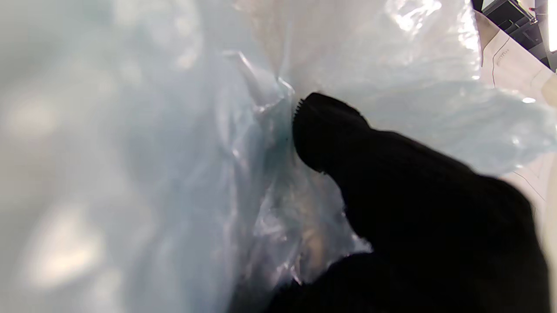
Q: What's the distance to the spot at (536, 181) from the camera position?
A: 60.7 centimetres
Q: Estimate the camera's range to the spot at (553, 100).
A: 76.7 centimetres
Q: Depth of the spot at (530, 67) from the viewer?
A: 79.0 centimetres
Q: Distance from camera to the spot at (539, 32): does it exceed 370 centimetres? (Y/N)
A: N
